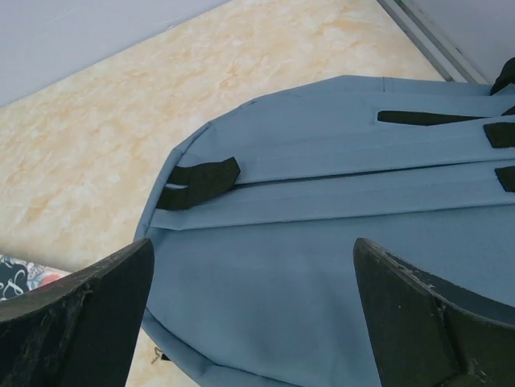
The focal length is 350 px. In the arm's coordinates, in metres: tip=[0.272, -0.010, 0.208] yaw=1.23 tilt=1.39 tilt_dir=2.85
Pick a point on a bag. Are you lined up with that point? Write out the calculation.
Bag: at (448, 171)
Where the gripper would land, going straight down: (300, 302)
Gap right in the image ~ 0.126 m
Gap up in the image ~ 0.103 m
Image right, in the arm's axes = (cos(yaw), sin(yaw)) = (cos(1.23), sin(1.23)) = (0.334, 0.942)
Image up, in the arm's axes = (-sin(yaw), cos(yaw)) = (-0.942, 0.334)
Move = gap right * image right + gap up * image up = 0.126 * (0.334, 0.942) + 0.103 * (-0.942, 0.334) = (-0.055, 0.153) m
Target = tip + move = (0.272, -0.010) + (-0.055, 0.153) = (0.217, 0.143) m
Length of the move = sqrt((-0.055)**2 + 0.153**2) = 0.163 m
Lined up (within 0.02 m)? 0.163 >= 0.02, so no
